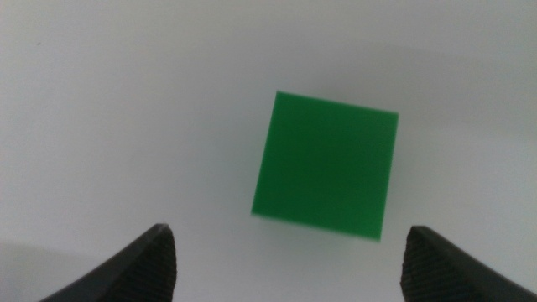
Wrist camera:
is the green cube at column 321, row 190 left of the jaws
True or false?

false

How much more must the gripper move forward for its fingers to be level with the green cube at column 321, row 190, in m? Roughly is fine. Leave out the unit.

0.04

